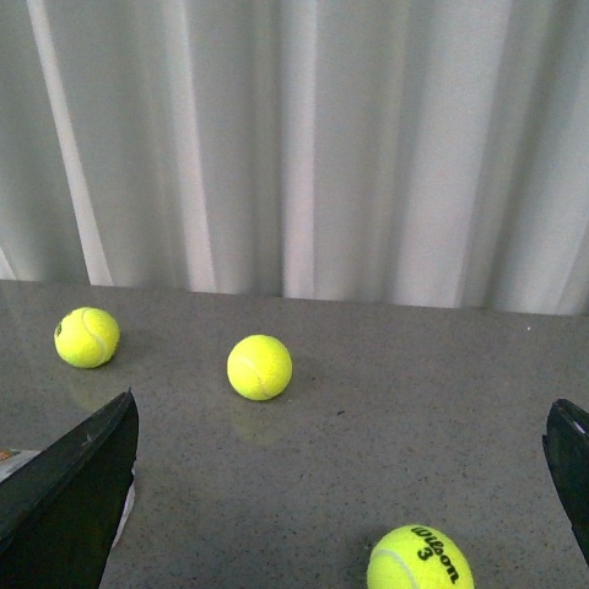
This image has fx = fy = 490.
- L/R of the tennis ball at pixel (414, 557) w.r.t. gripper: Right.
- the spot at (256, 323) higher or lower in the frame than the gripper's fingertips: Higher.
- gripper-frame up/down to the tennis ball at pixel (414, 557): Down: 22.9 centimeters.
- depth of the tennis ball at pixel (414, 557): 31.1 centimeters.
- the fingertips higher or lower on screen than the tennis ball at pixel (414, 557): Higher.
